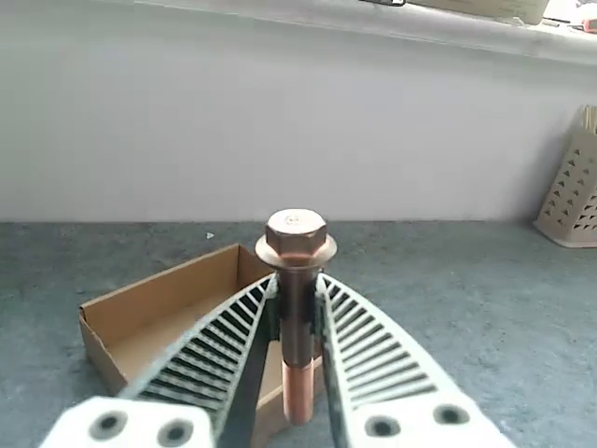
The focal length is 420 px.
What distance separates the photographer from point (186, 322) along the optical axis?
0.380 metres

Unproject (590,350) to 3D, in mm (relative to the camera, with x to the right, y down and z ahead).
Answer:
(304, 132, 438)

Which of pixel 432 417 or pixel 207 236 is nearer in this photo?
pixel 432 417

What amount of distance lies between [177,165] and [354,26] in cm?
24.1

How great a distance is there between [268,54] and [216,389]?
0.408 m

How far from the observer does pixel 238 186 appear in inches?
20.17

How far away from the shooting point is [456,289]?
0.489m

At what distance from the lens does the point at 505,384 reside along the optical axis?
38.5 centimetres

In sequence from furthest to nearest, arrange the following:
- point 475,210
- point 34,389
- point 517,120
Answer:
point 475,210 > point 517,120 > point 34,389

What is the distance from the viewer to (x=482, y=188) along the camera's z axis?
605 millimetres

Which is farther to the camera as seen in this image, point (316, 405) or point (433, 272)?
point (433, 272)

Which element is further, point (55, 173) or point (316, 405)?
point (55, 173)

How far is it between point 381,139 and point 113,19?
1.035ft

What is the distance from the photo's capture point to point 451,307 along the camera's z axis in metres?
0.461

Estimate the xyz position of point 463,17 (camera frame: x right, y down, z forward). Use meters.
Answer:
(0.175, -0.220, 0.450)

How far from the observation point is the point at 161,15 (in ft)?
1.298

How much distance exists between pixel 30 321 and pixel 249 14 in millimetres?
336

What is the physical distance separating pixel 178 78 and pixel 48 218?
0.721 feet

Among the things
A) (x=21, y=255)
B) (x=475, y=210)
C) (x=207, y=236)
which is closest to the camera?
(x=21, y=255)

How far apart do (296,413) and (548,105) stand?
56.6 cm

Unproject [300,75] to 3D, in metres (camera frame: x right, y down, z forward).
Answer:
(0.002, -0.161, 0.457)

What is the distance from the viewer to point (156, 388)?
85mm

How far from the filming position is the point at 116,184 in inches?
18.71
